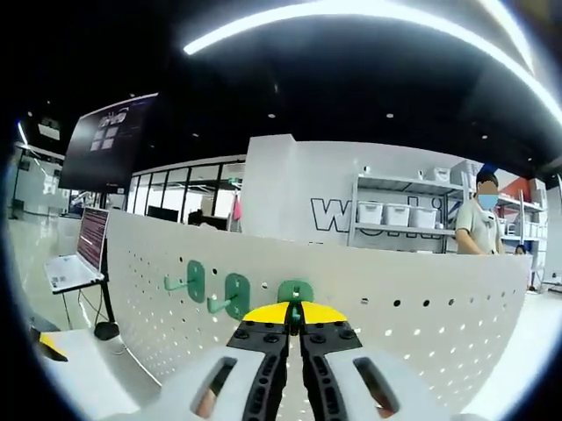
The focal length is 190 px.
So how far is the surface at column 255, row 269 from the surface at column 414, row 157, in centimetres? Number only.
296.6

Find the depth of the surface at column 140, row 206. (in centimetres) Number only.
436.3

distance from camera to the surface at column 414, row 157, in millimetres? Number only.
2247

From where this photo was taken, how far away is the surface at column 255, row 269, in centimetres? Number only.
14.2

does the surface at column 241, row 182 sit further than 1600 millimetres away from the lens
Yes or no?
Yes.

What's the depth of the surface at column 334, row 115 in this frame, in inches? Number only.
88.0

